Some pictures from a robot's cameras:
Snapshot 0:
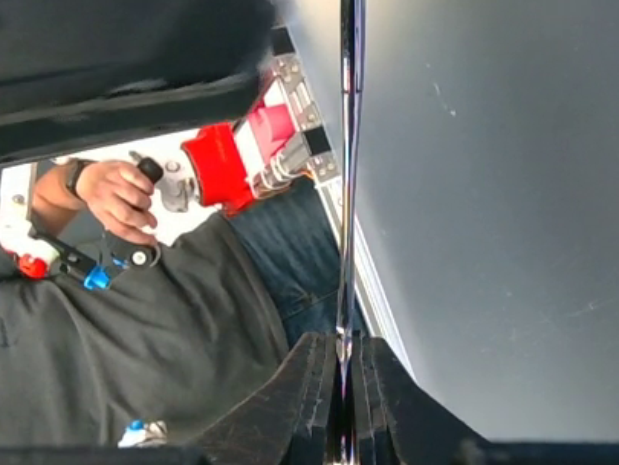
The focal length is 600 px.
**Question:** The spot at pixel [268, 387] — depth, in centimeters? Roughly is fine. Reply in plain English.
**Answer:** Looks like 10cm.

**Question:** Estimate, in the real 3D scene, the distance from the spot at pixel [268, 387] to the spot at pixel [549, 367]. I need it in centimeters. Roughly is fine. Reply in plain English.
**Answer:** roughly 42cm

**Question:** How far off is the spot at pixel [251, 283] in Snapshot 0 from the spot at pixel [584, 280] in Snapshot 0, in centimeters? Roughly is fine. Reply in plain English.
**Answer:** The distance is about 69cm.

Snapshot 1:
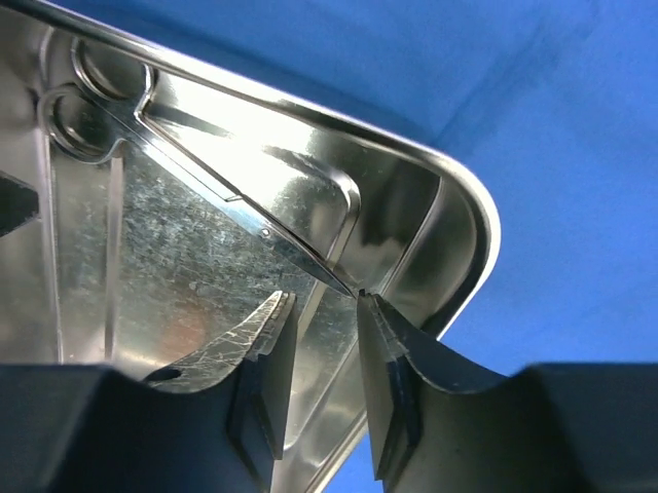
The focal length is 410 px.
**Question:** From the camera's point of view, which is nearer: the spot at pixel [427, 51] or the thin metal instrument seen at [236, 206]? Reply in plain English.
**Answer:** It looks like the spot at pixel [427, 51] is nearer.

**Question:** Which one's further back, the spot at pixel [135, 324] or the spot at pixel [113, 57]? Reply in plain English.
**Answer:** Farther: the spot at pixel [135, 324]

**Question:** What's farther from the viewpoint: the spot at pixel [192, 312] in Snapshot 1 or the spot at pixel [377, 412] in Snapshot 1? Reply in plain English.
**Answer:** The spot at pixel [192, 312] in Snapshot 1 is further.

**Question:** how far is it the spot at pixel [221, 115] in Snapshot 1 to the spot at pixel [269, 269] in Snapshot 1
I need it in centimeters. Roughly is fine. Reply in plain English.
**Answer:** About 7cm, straight-line.

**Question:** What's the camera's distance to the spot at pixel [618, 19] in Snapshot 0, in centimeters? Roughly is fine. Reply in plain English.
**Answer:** It's roughly 31cm from the lens.

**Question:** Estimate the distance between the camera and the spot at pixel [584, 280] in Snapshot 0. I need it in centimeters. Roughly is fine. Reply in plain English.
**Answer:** Depth: 40cm.

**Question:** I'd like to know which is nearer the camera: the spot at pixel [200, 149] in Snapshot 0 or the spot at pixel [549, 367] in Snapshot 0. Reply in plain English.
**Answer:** The spot at pixel [549, 367] in Snapshot 0 is closer.

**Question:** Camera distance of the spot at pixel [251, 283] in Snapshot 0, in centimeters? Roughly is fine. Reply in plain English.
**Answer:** Around 102cm.

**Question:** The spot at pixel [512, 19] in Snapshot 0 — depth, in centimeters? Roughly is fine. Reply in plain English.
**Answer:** The camera is 38cm from the spot at pixel [512, 19] in Snapshot 0.

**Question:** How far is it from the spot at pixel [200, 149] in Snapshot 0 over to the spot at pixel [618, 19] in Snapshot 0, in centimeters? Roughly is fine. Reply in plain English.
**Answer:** roughly 70cm

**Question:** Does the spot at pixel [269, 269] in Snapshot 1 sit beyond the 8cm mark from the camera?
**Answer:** Yes.

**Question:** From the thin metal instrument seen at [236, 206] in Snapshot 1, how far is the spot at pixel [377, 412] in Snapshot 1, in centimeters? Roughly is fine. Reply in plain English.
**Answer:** Approximately 10cm.

